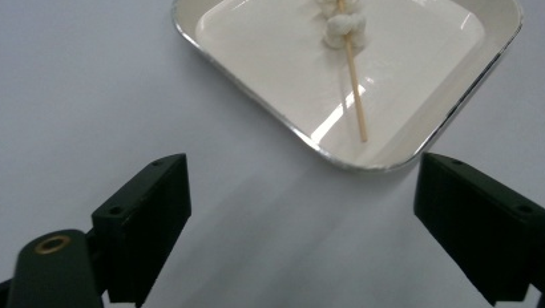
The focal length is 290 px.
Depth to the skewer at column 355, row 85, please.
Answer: Around 15.5 cm
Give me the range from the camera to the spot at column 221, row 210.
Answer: Around 13.2 cm
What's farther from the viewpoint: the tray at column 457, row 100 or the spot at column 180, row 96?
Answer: The spot at column 180, row 96
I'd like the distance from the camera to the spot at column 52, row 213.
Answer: Around 13.1 cm
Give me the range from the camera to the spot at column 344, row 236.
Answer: Around 12.8 cm
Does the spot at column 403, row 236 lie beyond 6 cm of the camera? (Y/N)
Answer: Y
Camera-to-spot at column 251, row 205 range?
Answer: Around 13.3 cm
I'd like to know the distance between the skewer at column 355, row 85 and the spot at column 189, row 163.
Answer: Around 9.6 cm
